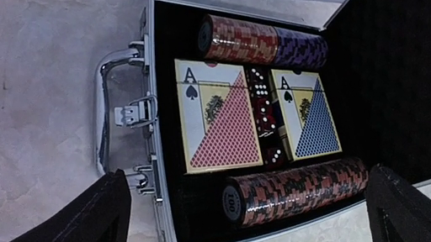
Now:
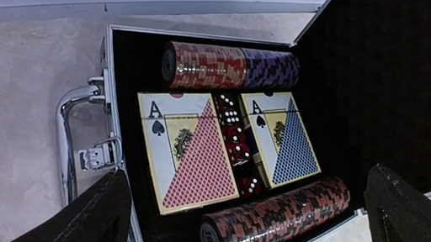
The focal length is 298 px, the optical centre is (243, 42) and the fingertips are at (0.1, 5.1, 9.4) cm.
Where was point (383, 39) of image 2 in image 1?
[407, 24]
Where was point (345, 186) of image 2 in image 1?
[364, 166]
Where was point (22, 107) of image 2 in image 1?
[62, 67]
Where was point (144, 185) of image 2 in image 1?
[175, 144]
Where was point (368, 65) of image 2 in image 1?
[392, 50]
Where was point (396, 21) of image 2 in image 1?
[420, 8]
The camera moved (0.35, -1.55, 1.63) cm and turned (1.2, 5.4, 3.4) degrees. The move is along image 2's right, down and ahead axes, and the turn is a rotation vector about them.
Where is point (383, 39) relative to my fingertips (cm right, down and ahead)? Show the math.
Same point in image 1: (407, 24)
Lens distortion: too large to triangulate
Depth ≈ 22.8 cm
Right of the camera ≈ 11.6 cm
Down from the camera ≈ -0.3 cm
Offset = (right, down, depth) − fingertips = (11.6, -0.3, 22.8) − (0.1, 5.1, 9.4) = (11.5, -5.4, 13.4) cm
Between the fingers? no
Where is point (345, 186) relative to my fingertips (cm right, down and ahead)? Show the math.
Same point in image 1: (364, 166)
Lens distortion: too large to triangulate
Depth ≈ 24.1 cm
Right of the camera ≈ 9.4 cm
Down from the camera ≈ 13.2 cm
Offset = (right, down, depth) − fingertips = (9.4, 13.2, 24.1) − (0.1, 5.1, 9.4) = (9.3, 8.1, 14.7) cm
Between the fingers? no
